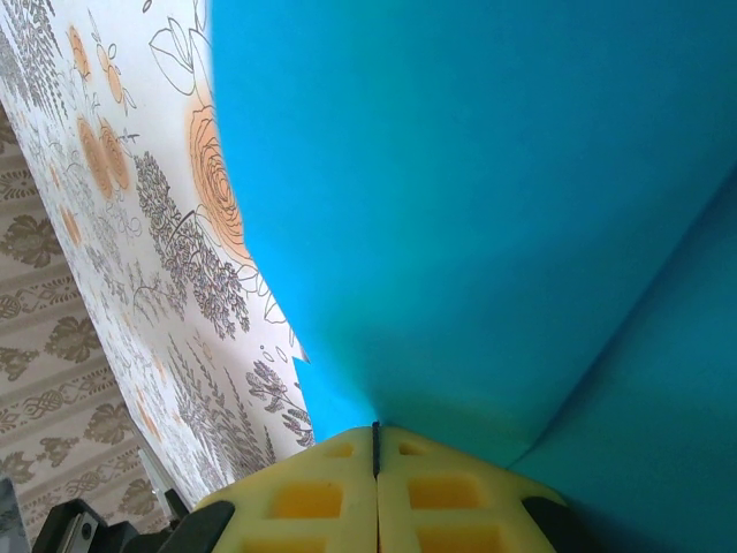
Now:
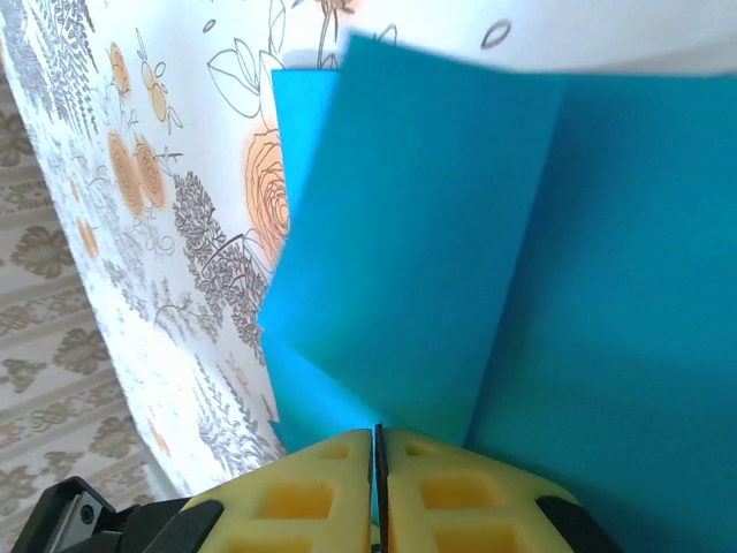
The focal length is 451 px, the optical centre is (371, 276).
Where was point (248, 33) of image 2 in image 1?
[178, 12]
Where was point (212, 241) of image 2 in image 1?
[171, 219]
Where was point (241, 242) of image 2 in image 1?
[193, 218]
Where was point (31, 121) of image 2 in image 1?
[11, 109]
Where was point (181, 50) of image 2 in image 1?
[127, 31]
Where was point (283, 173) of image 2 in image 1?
[219, 148]
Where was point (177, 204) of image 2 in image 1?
[140, 185]
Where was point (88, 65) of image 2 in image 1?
[52, 49]
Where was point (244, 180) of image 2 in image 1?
[190, 157]
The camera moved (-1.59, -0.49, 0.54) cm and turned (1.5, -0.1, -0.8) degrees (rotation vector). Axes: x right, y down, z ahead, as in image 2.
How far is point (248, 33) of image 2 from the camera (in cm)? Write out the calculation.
Same point in image 1: (178, 12)
Lens distortion: small
Corrected for the turn = (178, 12) rotated by (-1.5, 0.1, 0.8) degrees = (185, 25)
Parallax in x = 185 - 248 = -63 px
Pixels from centre = 185 - 371 = -186 px
Depth = (focal length × move right - pixels from centre × move ahead) / parallax = (451 × (-1.59) - (-186) × 0.54) / (-63) = (-717.09 - (-100.44)) / (-63) = -616.65 / (-63) = 9.8 cm
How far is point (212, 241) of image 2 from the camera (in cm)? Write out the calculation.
Same point in image 1: (171, 219)
Lens distortion: small
Corrected for the turn = (171, 219) rotated by (-1.5, 0.1, 0.8) degrees = (173, 228)
Parallax in x = 173 - 212 = -39 px
Pixels from centre = 173 - 371 = -198 px
Depth = (focal length × move right - pixels from centre × move ahead) / parallax = (451 × (-1.59) - (-198) × 0.54) / (-39) = (-717.09 - (-106.92)) / (-39) = -610.17 / (-39) = 15.6 cm
